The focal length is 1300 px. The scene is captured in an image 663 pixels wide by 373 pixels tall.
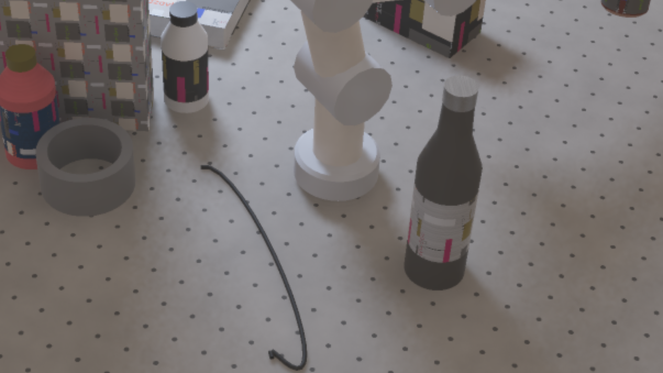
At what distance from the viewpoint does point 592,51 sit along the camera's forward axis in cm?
155.5

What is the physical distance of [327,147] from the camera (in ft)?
4.332

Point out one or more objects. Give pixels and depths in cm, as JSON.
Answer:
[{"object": "bottle", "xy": [185, 59], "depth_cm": 138.6}]

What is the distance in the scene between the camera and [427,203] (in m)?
1.192

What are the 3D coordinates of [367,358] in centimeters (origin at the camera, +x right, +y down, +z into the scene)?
(3.3, 15.8, 119.9)

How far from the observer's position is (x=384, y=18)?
1.561 m

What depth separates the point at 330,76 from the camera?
1.250 m

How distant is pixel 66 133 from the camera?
134.1 cm

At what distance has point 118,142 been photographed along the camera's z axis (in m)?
1.338

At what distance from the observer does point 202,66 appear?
1406 millimetres

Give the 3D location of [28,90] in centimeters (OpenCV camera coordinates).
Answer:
(-30.6, -9.6, 129.6)
